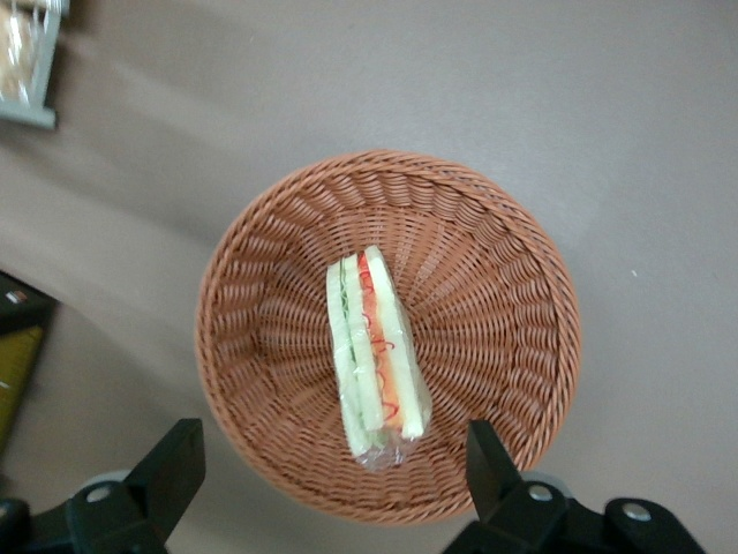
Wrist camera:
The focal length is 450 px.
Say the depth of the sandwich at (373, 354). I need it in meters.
approx. 0.298 m
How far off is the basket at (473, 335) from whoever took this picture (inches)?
approx. 14.5 in
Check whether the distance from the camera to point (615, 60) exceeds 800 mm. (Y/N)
N
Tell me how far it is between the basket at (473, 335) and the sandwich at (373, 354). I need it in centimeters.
approx. 10.8 cm
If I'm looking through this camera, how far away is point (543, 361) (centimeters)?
approx. 34.4 cm
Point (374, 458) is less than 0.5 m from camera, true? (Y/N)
Y
